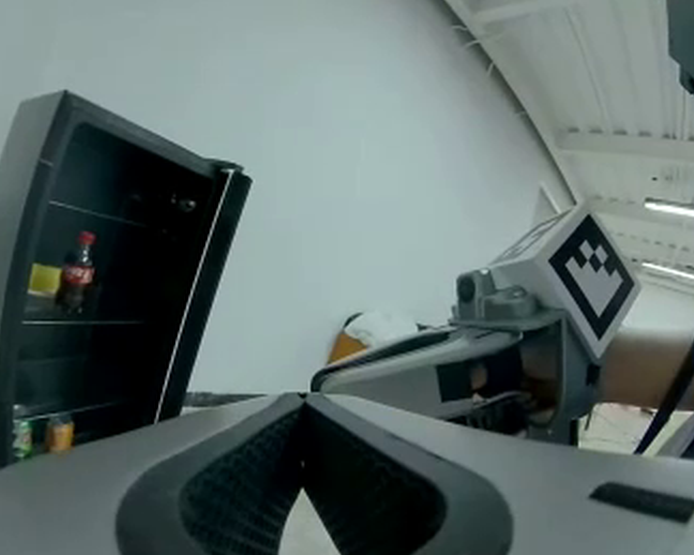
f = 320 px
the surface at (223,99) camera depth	1.08 m.
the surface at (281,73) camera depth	1.20 m.
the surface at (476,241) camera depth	2.53 m.
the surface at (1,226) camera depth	0.34 m.
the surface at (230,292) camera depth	1.34 m.
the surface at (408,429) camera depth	0.09 m.
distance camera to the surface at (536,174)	3.10 m.
